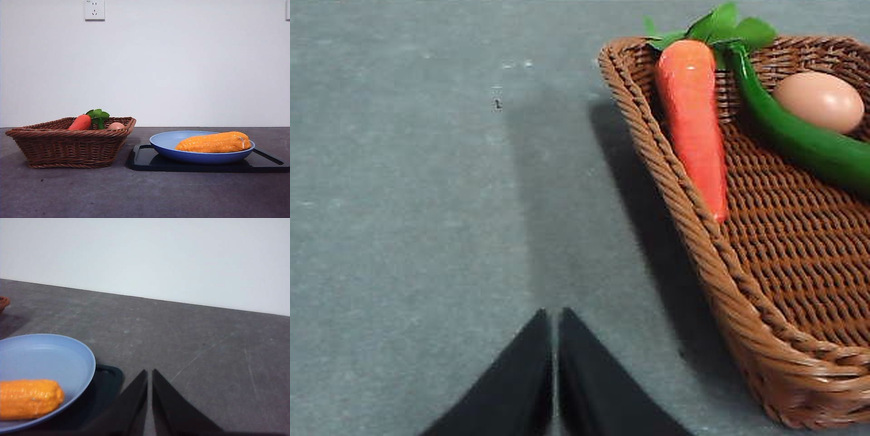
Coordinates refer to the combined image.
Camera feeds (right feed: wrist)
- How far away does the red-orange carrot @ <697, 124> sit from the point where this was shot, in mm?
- About 360mm
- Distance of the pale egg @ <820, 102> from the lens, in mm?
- About 401mm
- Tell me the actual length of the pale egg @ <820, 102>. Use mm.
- About 57mm
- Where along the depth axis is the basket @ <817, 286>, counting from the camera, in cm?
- About 29.8cm
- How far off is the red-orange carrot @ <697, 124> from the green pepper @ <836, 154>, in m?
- About 0.084m
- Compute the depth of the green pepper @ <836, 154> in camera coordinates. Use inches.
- About 14.2in
